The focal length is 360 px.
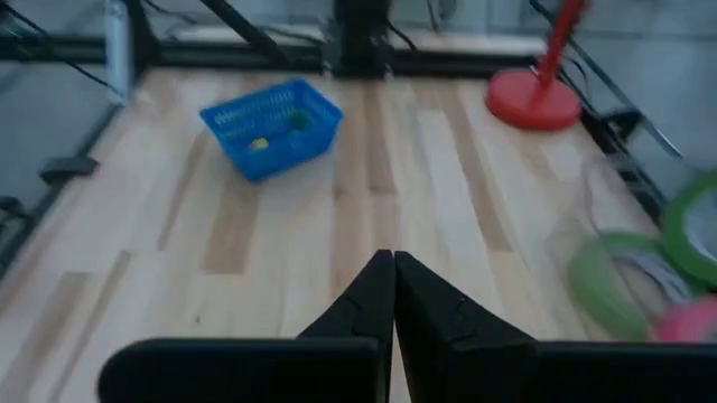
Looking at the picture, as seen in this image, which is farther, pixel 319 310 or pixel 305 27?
pixel 305 27

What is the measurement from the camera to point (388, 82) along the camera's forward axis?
63.3 cm

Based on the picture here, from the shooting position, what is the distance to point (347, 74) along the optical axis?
0.634 meters

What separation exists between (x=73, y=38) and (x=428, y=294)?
2.703ft

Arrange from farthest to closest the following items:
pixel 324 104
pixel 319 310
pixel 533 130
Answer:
1. pixel 533 130
2. pixel 324 104
3. pixel 319 310

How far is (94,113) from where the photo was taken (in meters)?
0.582

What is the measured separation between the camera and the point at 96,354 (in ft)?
1.021

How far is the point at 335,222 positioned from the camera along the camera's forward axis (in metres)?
0.424

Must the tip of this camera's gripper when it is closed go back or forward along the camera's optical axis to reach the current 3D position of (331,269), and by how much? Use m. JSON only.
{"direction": "forward", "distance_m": 0.273}

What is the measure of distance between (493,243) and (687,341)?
181 mm

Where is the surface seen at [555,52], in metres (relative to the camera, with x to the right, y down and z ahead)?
(0.286, -0.226, 0.535)

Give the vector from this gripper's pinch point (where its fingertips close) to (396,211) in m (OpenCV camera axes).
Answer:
(0.031, -0.011, 0.332)

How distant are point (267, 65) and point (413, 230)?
407 millimetres

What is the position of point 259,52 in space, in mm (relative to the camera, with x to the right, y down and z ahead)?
(-174, -260, 616)

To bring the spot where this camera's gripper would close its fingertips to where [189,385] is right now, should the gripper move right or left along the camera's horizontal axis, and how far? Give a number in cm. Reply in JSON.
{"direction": "left", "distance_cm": 2.8}

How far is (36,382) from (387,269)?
0.363 m

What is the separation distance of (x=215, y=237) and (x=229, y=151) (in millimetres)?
106

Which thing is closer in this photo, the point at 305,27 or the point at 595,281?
the point at 595,281

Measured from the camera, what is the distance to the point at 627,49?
271.2 cm

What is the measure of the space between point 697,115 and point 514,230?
2.556 meters

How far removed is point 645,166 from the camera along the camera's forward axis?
0.472 metres

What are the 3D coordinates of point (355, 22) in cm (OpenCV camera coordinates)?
(-0.9, -29.4, 58.5)

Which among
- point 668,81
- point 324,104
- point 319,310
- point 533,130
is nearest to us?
point 319,310

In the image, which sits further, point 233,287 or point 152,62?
point 152,62

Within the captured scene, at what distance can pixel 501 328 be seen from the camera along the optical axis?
0.205 ft

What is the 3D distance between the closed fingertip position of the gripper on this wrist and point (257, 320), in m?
0.271

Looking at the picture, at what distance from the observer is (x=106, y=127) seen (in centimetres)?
50.9
